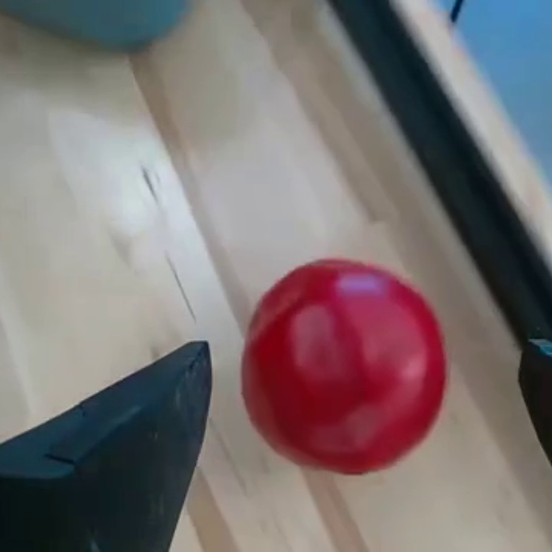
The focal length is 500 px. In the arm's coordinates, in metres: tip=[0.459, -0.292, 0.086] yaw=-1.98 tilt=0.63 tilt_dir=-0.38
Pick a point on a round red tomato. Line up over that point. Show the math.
Round red tomato: pixel (344, 353)
Spot straight below the gripper: (372, 367)
Error right in the image: about -0.007 m
Error up in the image: about 0.004 m
Image right, in the arm's axes = (cos(yaw), sin(yaw)) = (cos(-1.98), sin(-1.98)) = (-0.398, -0.917)
Image up, in the arm's axes = (-sin(yaw), cos(yaw)) = (0.917, -0.398)
Move = error right * image right + error up * image up = -0.007 * (-0.398, -0.917) + 0.004 * (0.917, -0.398) = (0.006, 0.005) m
New position = tip + move = (0.459, -0.292) + (0.006, 0.005) = (0.465, -0.287) m
Distance to move = sqrt(0.006^2 + 0.005^2) = 0.008 m
Already lined up (within 0.02 m)? 0.008 < 0.02, so yes
